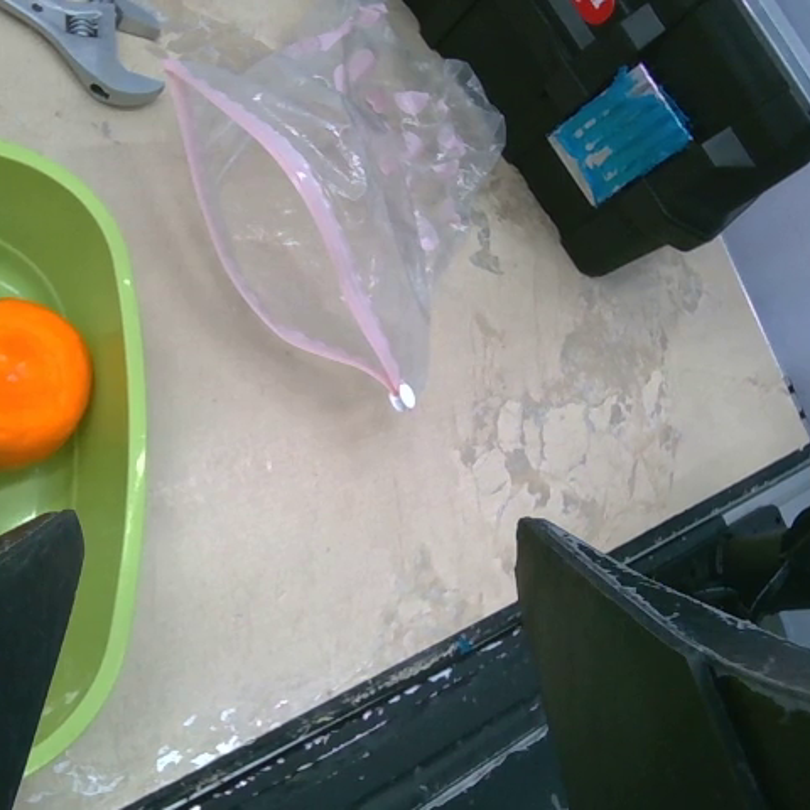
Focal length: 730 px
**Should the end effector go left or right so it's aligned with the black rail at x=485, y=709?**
Compared with the jaws, the black rail at x=485, y=709 is off to the right.

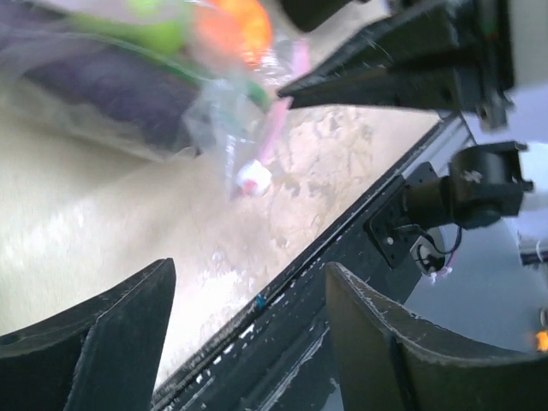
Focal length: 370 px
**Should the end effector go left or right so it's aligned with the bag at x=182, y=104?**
Compared with the jaws, the bag at x=182, y=104 is off to the left.

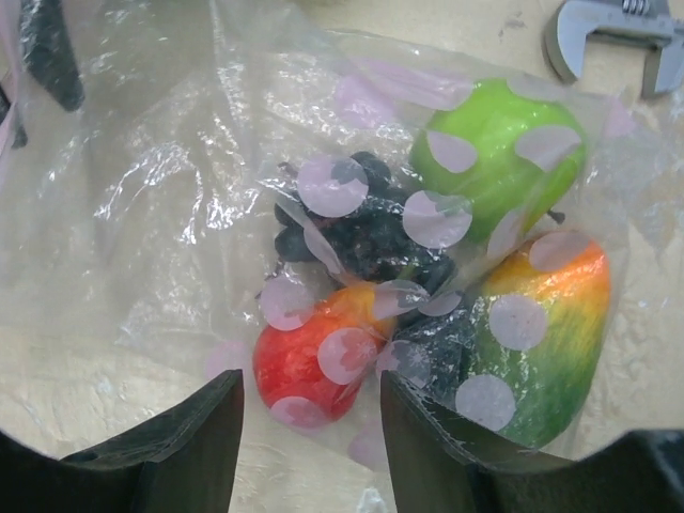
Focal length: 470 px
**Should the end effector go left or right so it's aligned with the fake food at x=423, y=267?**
Compared with the jaws, the fake food at x=423, y=267 is off to the right.

